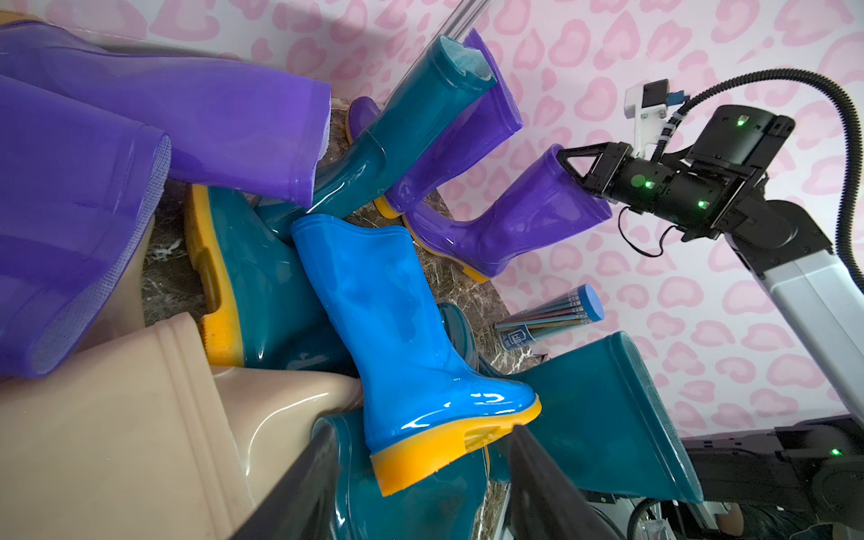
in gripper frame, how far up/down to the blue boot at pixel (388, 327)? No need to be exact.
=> 96mm down
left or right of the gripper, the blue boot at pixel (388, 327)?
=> left
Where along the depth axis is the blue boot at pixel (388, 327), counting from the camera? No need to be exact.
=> 300mm
